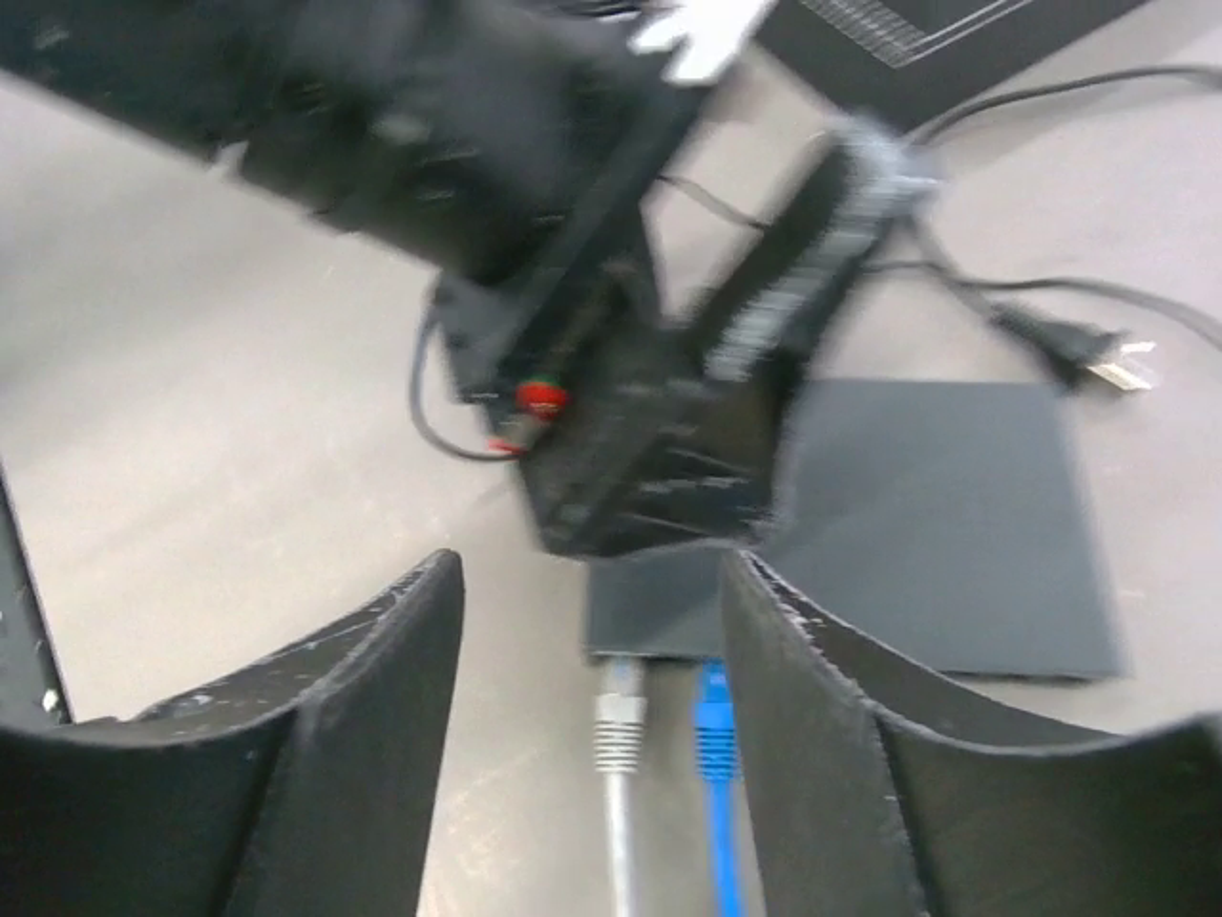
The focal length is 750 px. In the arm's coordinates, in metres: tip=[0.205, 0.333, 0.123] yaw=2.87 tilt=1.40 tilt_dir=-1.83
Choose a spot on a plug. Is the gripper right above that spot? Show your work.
Plug: pixel (1079, 352)
Where the gripper would land: (606, 681)
Error right in the image: about 0.170 m
Error up in the image: about 0.112 m
Image right, in the arm's axes = (cos(yaw), sin(yaw)) = (cos(2.87), sin(2.87)) = (-0.963, 0.268)
Image up, in the arm's axes = (-sin(yaw), cos(yaw)) = (-0.268, -0.963)
Move = error right * image right + error up * image up = 0.170 * (-0.963, 0.268) + 0.112 * (-0.268, -0.963) = (-0.194, -0.062) m
Goal = tip + move = (0.205, 0.333) + (-0.194, -0.062) = (0.011, 0.271) m
Distance to move = sqrt((-0.194)^2 + (-0.062)^2) = 0.204 m
Lined up (within 0.02 m)? 0.204 >= 0.02, so no
